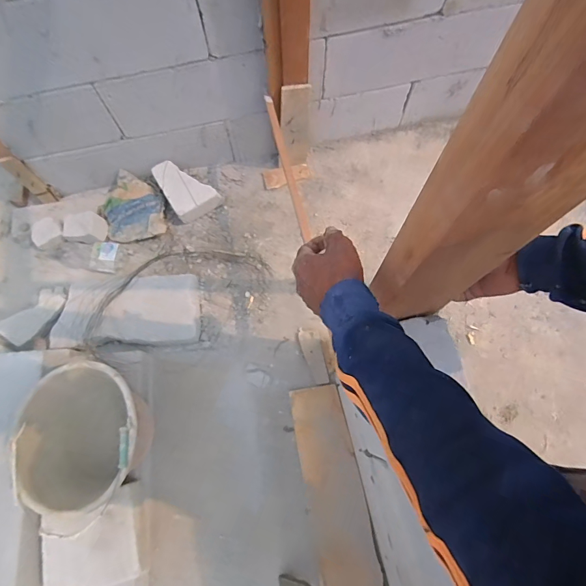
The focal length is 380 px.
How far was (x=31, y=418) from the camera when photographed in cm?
83.1

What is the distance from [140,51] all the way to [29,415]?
0.885 meters

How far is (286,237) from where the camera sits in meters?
1.284

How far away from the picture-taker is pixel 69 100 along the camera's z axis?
995mm

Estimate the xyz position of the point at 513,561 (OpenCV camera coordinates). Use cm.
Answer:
(11.8, 14.4, 20.2)

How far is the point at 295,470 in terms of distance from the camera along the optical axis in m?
1.040

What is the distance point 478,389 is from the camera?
1112 millimetres

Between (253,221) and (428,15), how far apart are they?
2.498ft

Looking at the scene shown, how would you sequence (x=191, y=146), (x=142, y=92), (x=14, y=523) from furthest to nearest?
1. (x=191, y=146)
2. (x=142, y=92)
3. (x=14, y=523)

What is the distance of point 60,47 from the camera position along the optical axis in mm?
861

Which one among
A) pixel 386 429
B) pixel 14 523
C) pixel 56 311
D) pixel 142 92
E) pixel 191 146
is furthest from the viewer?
pixel 191 146

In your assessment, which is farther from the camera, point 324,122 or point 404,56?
point 324,122

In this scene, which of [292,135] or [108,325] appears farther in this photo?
[292,135]

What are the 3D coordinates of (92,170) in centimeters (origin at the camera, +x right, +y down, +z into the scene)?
(-67.1, -40.8, 126.0)

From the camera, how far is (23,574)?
2.706ft

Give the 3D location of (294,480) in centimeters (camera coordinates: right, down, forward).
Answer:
(0.4, 51.3, 103.2)

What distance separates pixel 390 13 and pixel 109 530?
143.2 cm

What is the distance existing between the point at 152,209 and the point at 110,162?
0.202 metres

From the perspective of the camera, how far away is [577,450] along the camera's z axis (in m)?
1.049

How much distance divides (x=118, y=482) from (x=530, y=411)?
1.095m

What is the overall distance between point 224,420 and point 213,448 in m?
0.077

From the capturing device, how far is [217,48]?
950 millimetres

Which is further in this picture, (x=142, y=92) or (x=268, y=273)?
(x=268, y=273)
